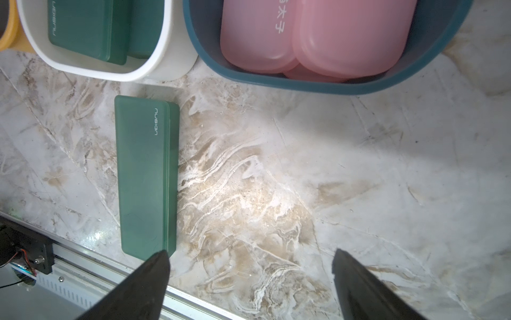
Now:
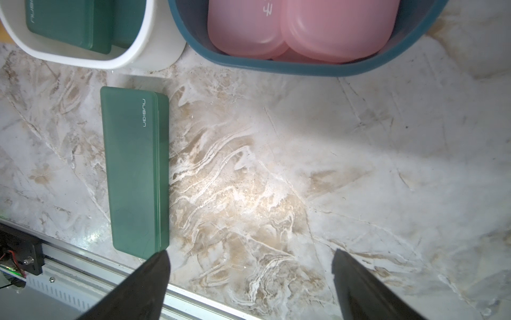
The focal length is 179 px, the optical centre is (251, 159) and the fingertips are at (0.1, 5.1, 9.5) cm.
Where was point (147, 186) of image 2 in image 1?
[156, 192]
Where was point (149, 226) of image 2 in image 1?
[157, 231]
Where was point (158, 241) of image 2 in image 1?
[165, 246]
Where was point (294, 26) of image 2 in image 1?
[305, 43]
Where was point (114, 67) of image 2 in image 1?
[129, 80]
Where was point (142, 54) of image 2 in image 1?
[157, 68]
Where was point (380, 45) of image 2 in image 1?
[391, 63]
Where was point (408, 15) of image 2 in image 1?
[421, 34]
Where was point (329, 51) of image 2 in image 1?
[340, 69]
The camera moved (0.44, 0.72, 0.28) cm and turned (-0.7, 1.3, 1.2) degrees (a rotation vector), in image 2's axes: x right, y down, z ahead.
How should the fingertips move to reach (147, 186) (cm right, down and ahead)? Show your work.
Match in image 1: (156, 192)
Lens distortion: small
Without the rotation = (156, 192) rotated by (0.7, -1.3, -1.2) degrees = (152, 192)
Parallax in y = 192 − 186 = 6 px, too small to triangulate
Depth by eye ≈ 20.9 cm
Right of the camera ≈ -12.2 cm
Down from the camera ≈ 3.0 cm
Offset = (right, down, depth) − fingertips = (-12.2, 3.0, 20.9) − (0.1, 5.1, 9.5) = (-12.3, -2.1, 11.4) cm
If I closed now, would that point be between the fingertips? no
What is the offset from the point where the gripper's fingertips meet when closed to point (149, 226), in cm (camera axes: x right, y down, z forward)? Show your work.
Match in image 1: (157, 231)
Lens distortion: small
Without the rotation = (157, 231) rotated by (0.7, -1.3, -1.2) degrees = (154, 231)
Parallax in x = 154 − 149 = 5 px, too small to triangulate
Depth by eye ≈ 22.0 cm
Right of the camera ≈ -12.5 cm
Down from the camera ≈ 7.6 cm
Offset = (right, down, depth) − fingertips = (-12.5, 7.6, 22.0) − (0.1, 5.1, 9.5) = (-12.6, 2.5, 12.5) cm
If I closed now, would that point be between the fingertips? no
